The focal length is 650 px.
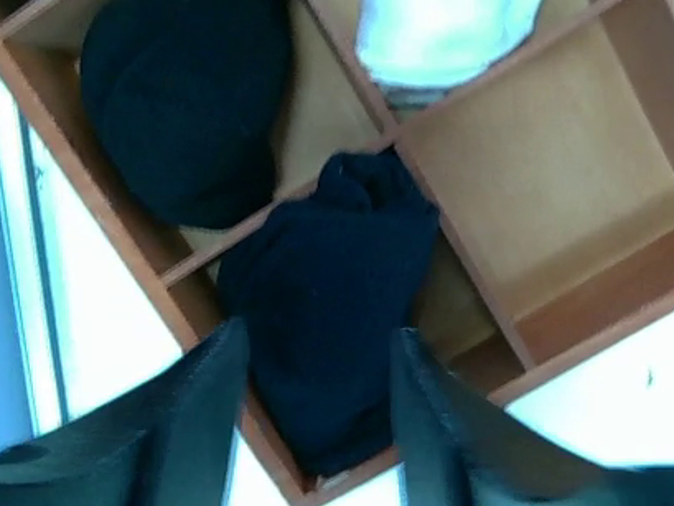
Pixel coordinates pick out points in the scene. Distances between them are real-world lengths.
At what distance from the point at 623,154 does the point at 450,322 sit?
0.281 ft

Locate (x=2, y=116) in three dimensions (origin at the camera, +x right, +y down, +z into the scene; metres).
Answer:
(-0.126, -0.052, 0.245)

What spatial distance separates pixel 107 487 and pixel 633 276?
0.643 ft

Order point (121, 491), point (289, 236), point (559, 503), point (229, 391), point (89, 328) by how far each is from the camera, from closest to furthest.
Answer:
1. point (559, 503)
2. point (121, 491)
3. point (229, 391)
4. point (289, 236)
5. point (89, 328)

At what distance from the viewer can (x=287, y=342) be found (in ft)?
0.65

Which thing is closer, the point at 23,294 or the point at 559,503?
the point at 559,503

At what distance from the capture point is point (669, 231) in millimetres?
230

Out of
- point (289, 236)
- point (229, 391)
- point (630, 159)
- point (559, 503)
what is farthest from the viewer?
point (630, 159)

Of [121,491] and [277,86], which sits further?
[277,86]

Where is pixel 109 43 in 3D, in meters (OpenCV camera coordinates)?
(-0.067, -0.061, 0.190)

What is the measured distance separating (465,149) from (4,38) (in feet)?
0.49

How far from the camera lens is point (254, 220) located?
0.627 ft

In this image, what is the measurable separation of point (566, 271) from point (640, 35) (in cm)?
8.3

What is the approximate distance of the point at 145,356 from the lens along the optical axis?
249mm

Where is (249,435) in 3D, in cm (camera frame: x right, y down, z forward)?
(-2.7, 5.7, 19.9)

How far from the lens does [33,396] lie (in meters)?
0.26

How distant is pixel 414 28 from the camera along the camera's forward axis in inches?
7.39

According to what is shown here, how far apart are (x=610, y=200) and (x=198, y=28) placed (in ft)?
0.50

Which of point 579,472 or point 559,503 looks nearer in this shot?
point 559,503

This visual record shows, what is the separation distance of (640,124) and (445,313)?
96 millimetres

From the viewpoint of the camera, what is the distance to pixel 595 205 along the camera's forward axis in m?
0.23

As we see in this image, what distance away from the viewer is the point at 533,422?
0.25m

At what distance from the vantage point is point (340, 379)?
0.20 m
